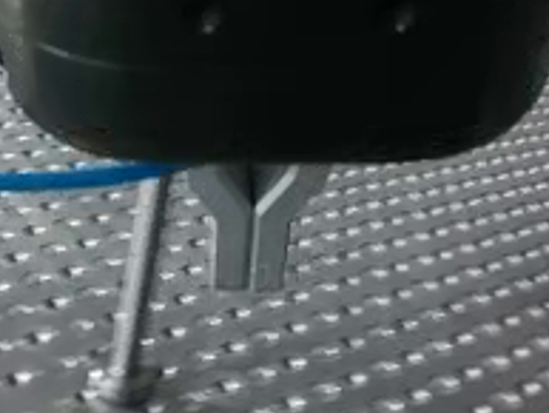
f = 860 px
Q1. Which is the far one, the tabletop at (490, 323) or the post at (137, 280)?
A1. tabletop

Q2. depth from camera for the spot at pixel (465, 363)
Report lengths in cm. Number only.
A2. 30.6

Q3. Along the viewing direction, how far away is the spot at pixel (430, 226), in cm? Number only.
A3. 39.4

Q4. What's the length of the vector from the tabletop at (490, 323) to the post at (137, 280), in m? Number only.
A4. 0.158

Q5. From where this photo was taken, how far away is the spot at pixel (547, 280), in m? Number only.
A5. 0.376

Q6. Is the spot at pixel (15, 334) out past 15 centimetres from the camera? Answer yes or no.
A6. yes

